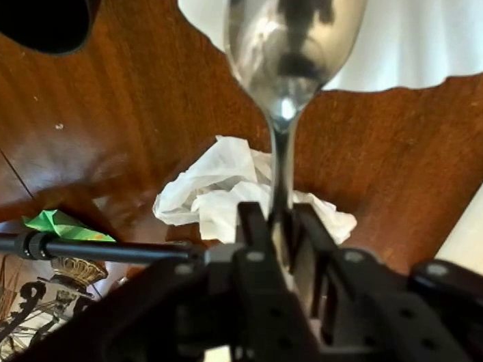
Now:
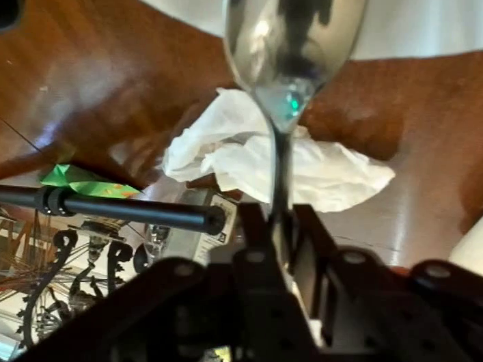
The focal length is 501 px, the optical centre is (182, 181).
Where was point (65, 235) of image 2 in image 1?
[33, 286]
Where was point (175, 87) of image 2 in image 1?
[180, 132]
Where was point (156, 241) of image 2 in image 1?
hidden
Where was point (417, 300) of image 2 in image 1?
on the gripper
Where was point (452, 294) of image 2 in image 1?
on the gripper
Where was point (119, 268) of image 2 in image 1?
hidden
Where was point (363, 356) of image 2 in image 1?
on the gripper
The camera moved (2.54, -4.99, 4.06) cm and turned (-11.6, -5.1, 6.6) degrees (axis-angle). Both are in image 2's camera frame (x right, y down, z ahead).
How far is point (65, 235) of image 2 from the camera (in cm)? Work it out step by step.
In image 1: (33, 286)
Lens distortion: small
Corrected for the turn = (33, 286) rotated by (11.6, 5.1, -6.6) degrees = (90, 195)
Shift in y = 195 − 235 = -40 px
Pixels from centre = 195 − 181 = 14 px
Depth = (focal length × move down − pixels from centre × move ahead) / shift = (501 × (-4.99) − 14 × 4.06) / (-40) = (-2499.99 − 56.84) / (-40) = -2556.83 / (-40) = 63.9 cm
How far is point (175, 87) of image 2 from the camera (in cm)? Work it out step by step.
In image 1: (180, 132)
Lens distortion: small
Corrected for the turn = (180, 132) rotated by (11.6, 5.1, -6.6) degrees = (214, 24)
Shift in y = 24 − 87 = -63 px
Pixels from centre = 24 − 181 = -157 px
Depth = (focal length × move down − pixels from centre × move ahead) / shift = (501 × (-4.99) − (-157) × 4.06) / (-63) = (-2499.99 − (-637.42)) / (-63) = -1862.57 / (-63) = 29.6 cm
